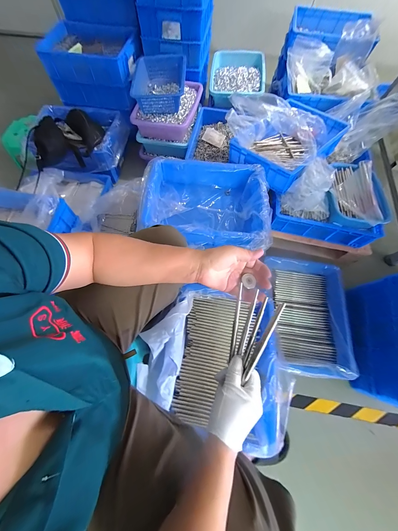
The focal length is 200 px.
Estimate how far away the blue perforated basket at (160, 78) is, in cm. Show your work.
Edge pixels: (157, 54), (157, 113)
True size ≈ 27.8 cm
Size in pixels = 113 - 54 = 59 px
Distance = focal length * true size / size in pixels = 200 * 27.8 / 59 = 94.2 cm
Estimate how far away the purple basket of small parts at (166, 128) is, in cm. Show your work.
Edge pixels: (131, 113), (196, 113)
True size ≈ 33.1 cm
Size in pixels = 196 - 131 = 65 px
Distance = focal length * true size / size in pixels = 200 * 33.1 / 65 = 101.8 cm
